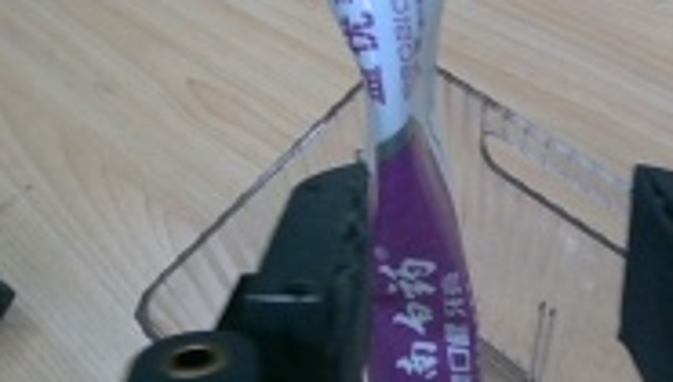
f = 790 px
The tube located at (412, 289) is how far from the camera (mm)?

Around 181 millimeters

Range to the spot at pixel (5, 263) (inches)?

Around 12.7 inches

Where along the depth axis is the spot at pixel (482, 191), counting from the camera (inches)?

Around 8.2 inches

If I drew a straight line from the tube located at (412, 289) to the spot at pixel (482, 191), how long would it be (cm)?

Around 4.1 centimeters

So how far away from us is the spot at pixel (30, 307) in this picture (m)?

Around 0.309 meters

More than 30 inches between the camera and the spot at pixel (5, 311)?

No

